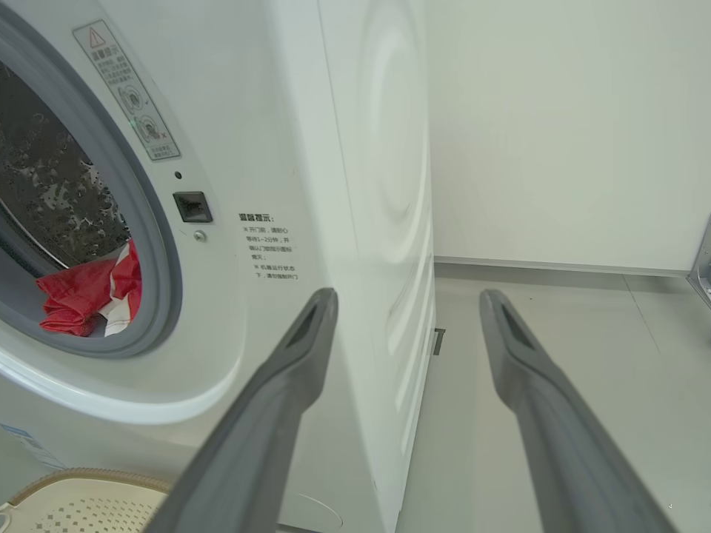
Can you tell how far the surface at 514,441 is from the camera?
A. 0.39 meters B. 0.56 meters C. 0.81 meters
B
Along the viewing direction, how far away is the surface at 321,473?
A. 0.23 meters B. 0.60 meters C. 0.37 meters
C
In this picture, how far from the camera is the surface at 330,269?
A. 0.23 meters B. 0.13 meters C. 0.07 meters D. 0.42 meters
A
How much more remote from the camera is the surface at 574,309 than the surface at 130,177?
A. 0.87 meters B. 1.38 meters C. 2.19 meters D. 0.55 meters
D
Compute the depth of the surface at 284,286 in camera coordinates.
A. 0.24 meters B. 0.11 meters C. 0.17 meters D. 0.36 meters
A
